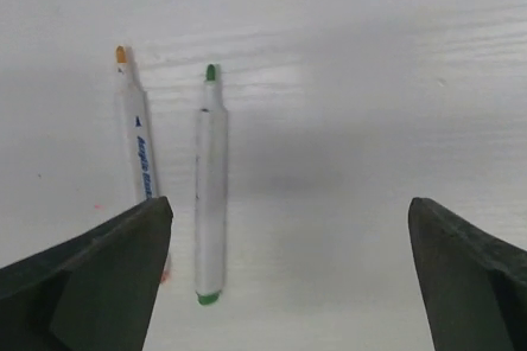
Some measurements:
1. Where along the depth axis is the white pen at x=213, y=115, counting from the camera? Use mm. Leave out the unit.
212
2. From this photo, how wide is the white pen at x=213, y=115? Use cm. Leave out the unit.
1.4
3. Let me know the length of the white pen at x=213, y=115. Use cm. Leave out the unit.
11.5
